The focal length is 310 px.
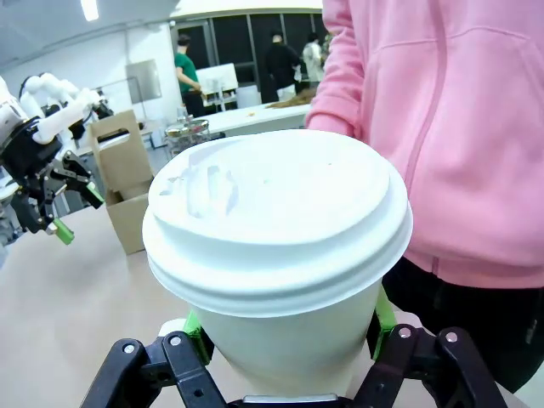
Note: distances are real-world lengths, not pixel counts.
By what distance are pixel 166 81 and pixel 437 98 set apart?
20.475 ft

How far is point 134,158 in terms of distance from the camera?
1.703 ft

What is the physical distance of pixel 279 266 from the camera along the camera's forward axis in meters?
0.07

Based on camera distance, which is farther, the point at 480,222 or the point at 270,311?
the point at 480,222

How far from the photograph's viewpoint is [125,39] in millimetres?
4878

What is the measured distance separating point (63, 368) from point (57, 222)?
0.625 feet

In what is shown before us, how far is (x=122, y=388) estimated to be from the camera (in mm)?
76

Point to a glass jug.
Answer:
(188,137)

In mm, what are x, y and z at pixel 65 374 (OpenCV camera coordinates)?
(-233, 185, 260)

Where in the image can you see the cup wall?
[280,344]

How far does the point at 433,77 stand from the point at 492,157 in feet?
0.30

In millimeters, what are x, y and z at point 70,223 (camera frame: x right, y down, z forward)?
(-504, 30, 664)

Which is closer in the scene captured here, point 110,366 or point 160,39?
point 110,366

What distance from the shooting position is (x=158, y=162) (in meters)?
4.42

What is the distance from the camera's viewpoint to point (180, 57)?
376.4 cm

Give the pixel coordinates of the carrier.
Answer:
(123,180)

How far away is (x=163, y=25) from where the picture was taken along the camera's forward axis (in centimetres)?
504.9

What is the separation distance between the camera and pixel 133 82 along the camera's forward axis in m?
5.28

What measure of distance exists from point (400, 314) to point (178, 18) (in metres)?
6.39

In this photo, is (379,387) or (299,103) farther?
(299,103)
